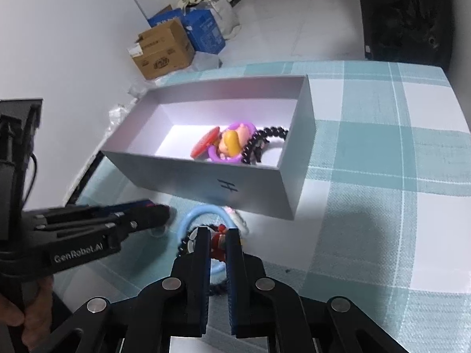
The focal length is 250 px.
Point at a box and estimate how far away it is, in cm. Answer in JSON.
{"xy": [151, 144], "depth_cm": 28.2}
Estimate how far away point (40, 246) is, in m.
0.10
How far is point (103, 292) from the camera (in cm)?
19.4
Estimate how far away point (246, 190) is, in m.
0.16
